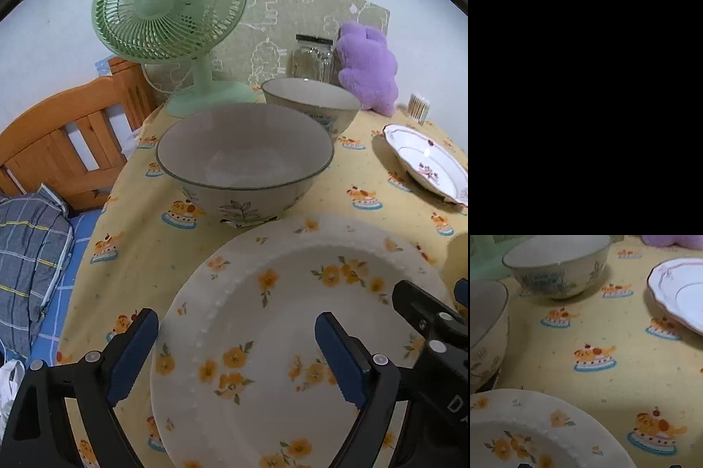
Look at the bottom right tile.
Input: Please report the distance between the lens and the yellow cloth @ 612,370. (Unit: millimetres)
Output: 205mm
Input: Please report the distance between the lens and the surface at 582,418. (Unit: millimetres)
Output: 140mm
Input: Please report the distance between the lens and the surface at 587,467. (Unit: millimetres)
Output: 119mm
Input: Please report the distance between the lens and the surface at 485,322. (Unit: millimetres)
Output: 211mm
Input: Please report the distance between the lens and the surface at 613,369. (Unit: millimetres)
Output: 206mm
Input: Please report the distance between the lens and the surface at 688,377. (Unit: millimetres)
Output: 191mm
